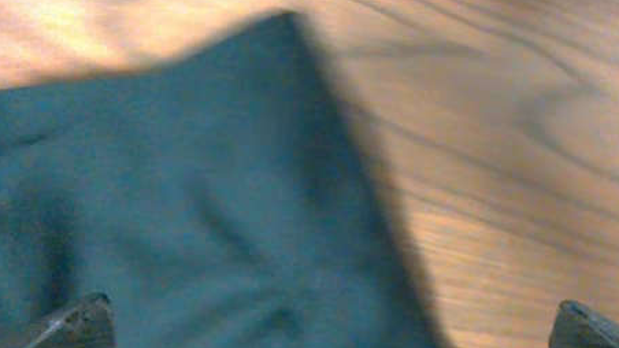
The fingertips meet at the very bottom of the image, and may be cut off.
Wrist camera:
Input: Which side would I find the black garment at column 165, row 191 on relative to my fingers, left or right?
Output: left
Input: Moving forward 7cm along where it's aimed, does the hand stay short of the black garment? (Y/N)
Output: Y
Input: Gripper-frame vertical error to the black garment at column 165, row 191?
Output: down: 3.6cm
